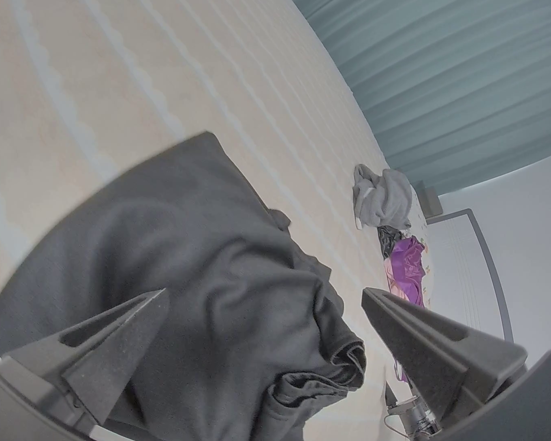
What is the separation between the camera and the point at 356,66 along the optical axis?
114.0 centimetres

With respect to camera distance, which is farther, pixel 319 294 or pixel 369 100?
pixel 369 100

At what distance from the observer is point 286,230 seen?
22.6cm

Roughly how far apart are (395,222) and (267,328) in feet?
1.718

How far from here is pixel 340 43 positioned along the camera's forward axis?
1.072 m

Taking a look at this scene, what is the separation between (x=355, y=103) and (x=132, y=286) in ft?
4.003

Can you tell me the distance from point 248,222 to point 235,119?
5.38 inches

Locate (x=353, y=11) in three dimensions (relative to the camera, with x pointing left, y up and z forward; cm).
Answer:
(-52.6, 130.0, 89.6)

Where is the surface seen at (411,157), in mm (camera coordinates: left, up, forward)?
(-1050, 456, 1409)

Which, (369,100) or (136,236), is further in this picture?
(369,100)

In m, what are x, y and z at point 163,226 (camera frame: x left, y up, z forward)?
(0.067, -0.005, 0.116)

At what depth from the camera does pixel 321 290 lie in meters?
0.243

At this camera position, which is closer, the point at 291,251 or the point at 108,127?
the point at 108,127

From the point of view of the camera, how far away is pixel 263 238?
0.175 metres

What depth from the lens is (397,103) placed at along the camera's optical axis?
1200mm

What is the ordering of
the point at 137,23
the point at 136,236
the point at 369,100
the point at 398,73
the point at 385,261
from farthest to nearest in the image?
the point at 369,100 → the point at 398,73 → the point at 385,261 → the point at 137,23 → the point at 136,236

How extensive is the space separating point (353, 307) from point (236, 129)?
344mm

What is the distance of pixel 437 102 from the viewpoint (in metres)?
1.071

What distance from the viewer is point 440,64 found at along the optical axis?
904mm

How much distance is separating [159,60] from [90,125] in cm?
11.0

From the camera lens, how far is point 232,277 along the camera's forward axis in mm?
145

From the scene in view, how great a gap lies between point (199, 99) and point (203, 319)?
0.683ft

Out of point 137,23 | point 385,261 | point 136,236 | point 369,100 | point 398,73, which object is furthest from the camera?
point 369,100
